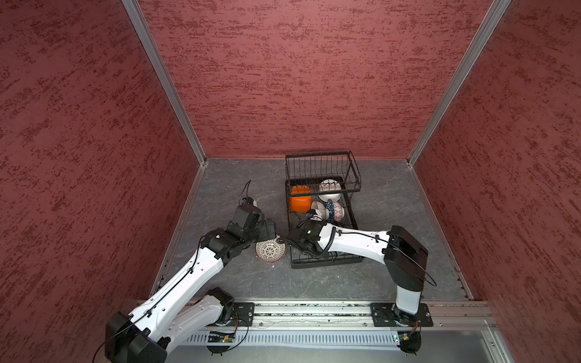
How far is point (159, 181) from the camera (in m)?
0.89
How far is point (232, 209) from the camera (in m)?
1.02
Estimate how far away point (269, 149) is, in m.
1.22
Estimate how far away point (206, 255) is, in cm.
50.4
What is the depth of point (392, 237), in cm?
50.1
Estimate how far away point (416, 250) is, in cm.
49.5
